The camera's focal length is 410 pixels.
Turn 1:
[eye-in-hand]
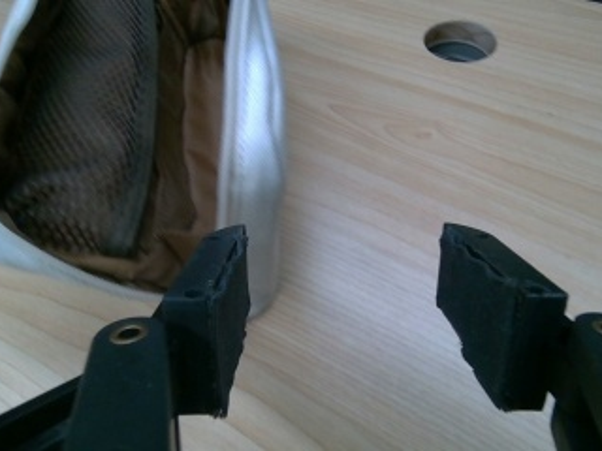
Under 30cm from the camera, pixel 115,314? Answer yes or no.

yes

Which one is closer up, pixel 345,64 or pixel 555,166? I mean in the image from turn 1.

pixel 555,166

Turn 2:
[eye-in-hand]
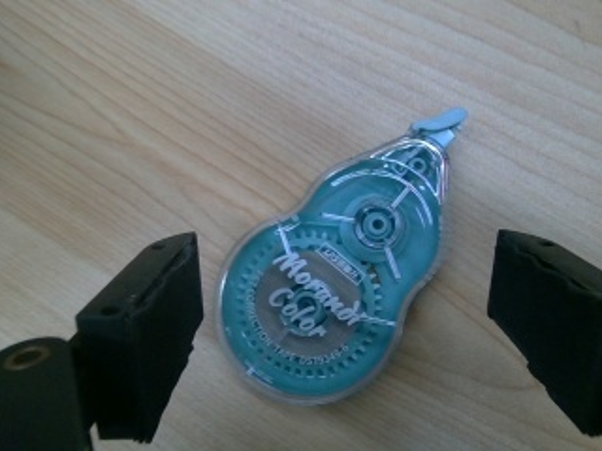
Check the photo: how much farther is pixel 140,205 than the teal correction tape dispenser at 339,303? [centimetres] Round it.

2cm

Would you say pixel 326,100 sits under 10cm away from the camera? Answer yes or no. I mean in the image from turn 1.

no

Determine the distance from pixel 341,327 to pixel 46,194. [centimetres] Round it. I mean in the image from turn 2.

10cm

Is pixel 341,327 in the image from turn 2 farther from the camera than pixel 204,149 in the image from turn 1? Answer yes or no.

no

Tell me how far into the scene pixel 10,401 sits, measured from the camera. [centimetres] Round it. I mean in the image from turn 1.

18cm

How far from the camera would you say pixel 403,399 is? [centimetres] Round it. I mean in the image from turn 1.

16cm

